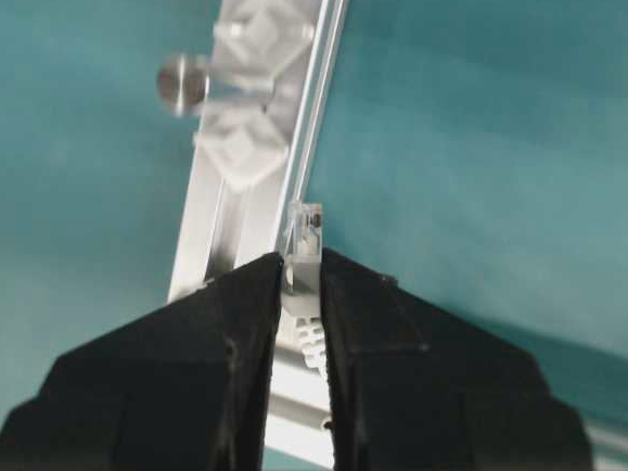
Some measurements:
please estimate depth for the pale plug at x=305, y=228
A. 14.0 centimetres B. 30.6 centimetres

A. 14.0 centimetres

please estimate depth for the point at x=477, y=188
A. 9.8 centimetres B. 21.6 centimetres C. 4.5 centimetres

B. 21.6 centimetres

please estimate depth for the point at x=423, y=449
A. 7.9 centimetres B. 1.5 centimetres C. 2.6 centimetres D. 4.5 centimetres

A. 7.9 centimetres

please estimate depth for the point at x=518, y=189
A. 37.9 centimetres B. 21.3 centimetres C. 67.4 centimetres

B. 21.3 centimetres

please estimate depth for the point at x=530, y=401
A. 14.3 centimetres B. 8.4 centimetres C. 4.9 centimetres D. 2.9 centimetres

B. 8.4 centimetres

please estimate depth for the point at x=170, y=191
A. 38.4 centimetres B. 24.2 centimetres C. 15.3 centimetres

B. 24.2 centimetres

